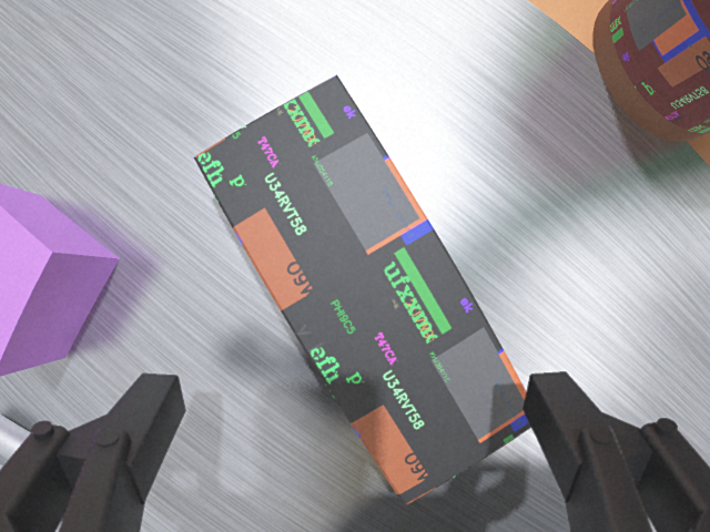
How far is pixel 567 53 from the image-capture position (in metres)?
0.164

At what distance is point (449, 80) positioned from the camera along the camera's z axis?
0.162 metres

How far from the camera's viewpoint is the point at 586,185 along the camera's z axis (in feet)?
0.532

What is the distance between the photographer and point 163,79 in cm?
15.9

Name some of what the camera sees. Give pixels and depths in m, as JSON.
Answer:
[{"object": "cube", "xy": [11, 276], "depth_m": 0.112}, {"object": "box", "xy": [367, 288], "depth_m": 0.127}]

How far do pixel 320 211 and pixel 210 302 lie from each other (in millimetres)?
56

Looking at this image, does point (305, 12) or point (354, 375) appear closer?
point (354, 375)

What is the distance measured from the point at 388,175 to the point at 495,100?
6.4 centimetres

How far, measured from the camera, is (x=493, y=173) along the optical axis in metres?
0.161

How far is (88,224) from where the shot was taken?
15.7 cm

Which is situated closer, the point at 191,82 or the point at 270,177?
the point at 270,177

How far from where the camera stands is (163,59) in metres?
0.159

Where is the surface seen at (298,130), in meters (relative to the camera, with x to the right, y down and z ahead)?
(-0.015, -0.037, 0.128)

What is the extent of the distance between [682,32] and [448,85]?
0.273ft

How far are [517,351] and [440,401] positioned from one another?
4.7 cm

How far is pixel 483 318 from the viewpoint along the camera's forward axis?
0.128m

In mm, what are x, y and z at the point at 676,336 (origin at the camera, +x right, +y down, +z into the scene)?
(127, 28, 162)

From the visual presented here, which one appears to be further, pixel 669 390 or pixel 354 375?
pixel 669 390
